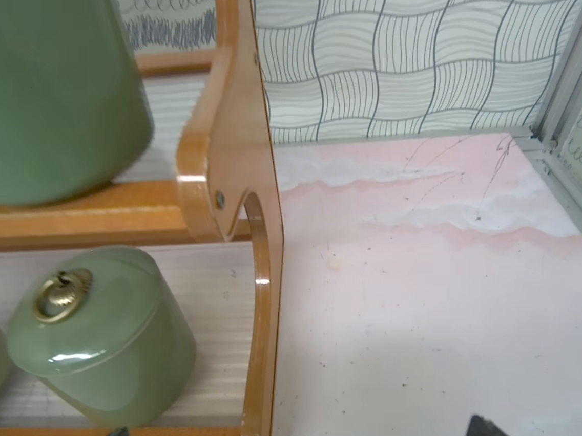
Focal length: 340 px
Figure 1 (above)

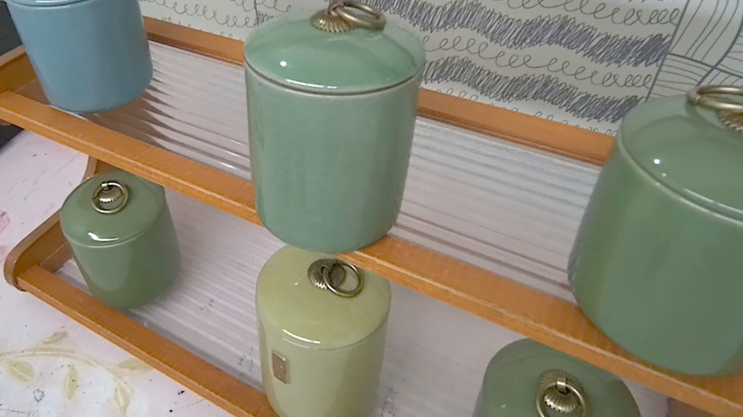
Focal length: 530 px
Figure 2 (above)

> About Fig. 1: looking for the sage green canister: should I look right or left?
Left
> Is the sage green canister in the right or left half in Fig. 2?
Left
